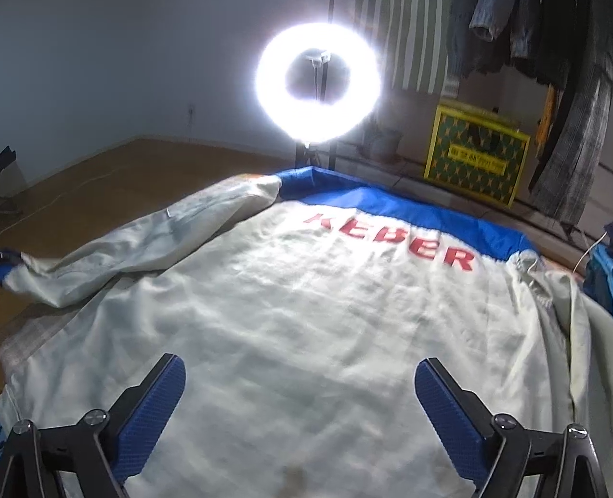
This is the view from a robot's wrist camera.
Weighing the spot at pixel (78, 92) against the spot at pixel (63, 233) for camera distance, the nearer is the spot at pixel (63, 233).
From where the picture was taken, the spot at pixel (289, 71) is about 0.613 meters away.
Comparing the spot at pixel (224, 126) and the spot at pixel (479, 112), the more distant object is the spot at pixel (224, 126).
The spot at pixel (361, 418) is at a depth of 0.198 meters.
